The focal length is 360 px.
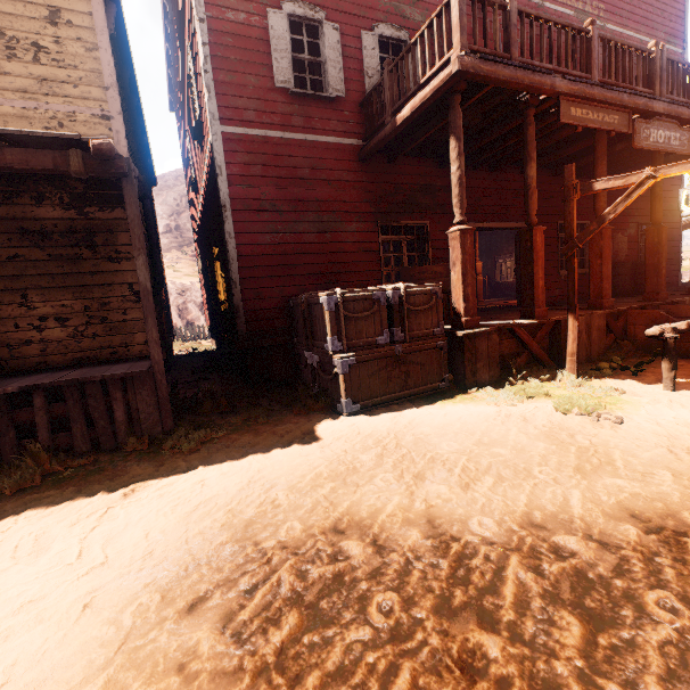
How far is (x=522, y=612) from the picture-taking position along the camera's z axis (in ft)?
6.06

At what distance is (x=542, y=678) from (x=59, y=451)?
541 centimetres

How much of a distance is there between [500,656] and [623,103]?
855cm

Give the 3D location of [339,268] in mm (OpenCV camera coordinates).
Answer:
(-105, -1681, 8008)

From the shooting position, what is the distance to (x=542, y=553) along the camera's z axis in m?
2.23

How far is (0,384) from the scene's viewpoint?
4622 millimetres

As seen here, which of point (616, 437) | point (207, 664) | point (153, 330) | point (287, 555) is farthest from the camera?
point (153, 330)

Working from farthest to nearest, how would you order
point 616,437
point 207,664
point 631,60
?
point 631,60 → point 616,437 → point 207,664

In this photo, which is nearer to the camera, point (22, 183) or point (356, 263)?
point (22, 183)

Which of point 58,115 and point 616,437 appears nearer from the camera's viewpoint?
point 616,437

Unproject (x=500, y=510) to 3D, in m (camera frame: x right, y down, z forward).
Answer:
(1.17, 1.24, 2.70)

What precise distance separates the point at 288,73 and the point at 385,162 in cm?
257

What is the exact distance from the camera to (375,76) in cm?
795

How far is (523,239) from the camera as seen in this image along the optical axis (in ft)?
21.8

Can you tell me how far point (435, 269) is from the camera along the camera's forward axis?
25.3 feet

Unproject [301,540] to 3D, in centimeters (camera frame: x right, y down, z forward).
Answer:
(-31, 140, 261)

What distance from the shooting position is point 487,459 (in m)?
3.50

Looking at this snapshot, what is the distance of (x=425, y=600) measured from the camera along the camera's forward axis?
1961 mm

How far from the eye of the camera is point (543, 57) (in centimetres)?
581

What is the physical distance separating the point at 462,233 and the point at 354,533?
4.85m

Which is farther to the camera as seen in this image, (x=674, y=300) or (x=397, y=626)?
(x=674, y=300)

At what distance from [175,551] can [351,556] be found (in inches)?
49.9

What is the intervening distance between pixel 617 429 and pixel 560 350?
125 inches
